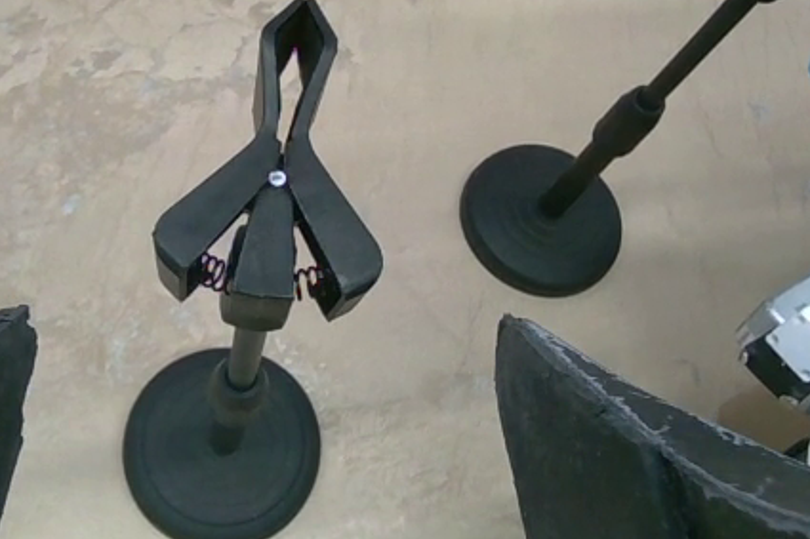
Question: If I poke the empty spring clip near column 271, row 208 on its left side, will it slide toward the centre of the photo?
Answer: Yes.

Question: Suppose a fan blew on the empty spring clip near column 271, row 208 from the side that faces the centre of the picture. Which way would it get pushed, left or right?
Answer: Left.

